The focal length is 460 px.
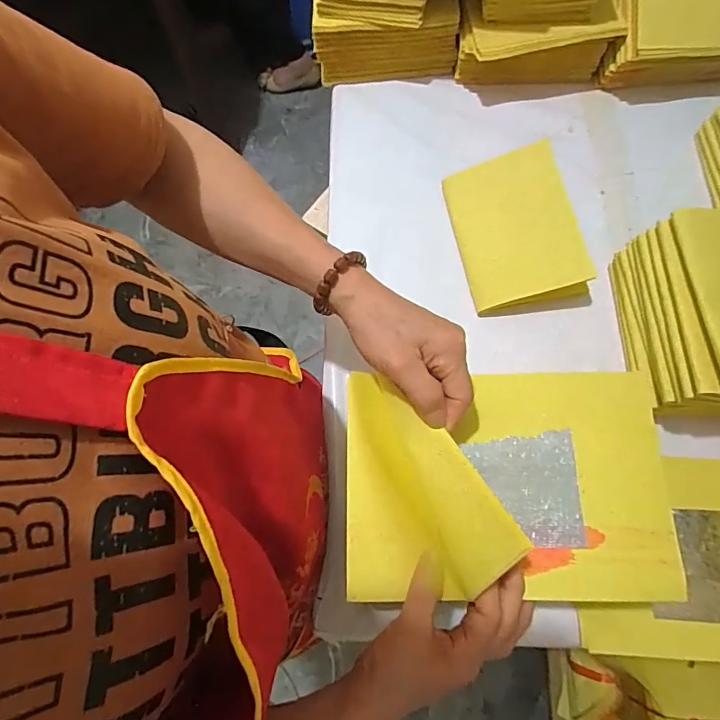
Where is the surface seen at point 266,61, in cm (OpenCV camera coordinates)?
(-34.8, -111.0, 170.7)

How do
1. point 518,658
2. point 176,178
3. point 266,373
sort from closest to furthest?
point 266,373 → point 176,178 → point 518,658

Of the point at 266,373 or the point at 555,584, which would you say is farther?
the point at 555,584

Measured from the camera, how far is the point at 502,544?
26.5 cm

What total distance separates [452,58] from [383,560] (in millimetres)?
564

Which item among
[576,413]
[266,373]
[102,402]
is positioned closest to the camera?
[102,402]

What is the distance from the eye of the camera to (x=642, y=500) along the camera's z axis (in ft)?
1.066

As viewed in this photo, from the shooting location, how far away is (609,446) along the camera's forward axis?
13.26 inches

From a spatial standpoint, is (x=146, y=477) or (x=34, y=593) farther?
(x=146, y=477)

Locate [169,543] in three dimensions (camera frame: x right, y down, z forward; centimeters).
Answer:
(-7.4, 7.1, 17.8)

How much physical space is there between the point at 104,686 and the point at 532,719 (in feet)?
4.299

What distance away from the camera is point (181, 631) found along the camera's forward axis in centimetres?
17.6

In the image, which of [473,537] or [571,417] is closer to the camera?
[473,537]

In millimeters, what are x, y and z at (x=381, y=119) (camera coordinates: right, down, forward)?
(26, -298, 568)

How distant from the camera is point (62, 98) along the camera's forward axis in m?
0.208

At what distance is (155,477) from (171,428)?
19 millimetres

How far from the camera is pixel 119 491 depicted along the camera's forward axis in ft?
0.536

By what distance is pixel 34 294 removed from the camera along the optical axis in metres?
0.150

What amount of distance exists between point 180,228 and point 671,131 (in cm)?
57.0

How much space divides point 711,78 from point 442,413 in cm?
58.7

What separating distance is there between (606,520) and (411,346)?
7.48 inches

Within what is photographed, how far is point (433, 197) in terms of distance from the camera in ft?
1.850

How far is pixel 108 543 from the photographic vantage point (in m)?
0.158
